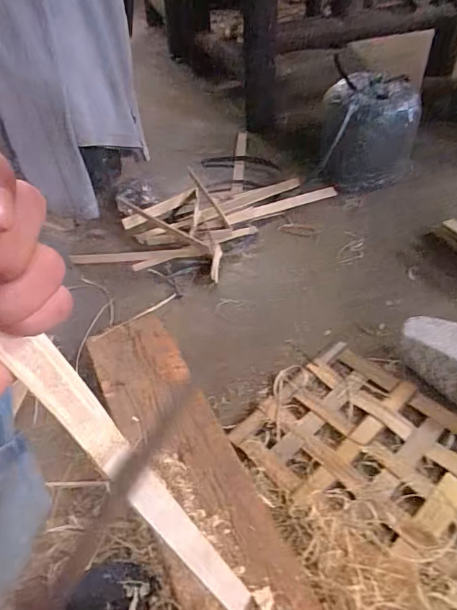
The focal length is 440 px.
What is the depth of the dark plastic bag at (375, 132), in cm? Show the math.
Endpoints: (367, 72), (367, 190)
True size: about 24.8 cm
Size in the image = 190 - 72 = 118 px
Depth = focal length * true size / size in the image = 440 * 24.8 / 118 = 92.5 cm
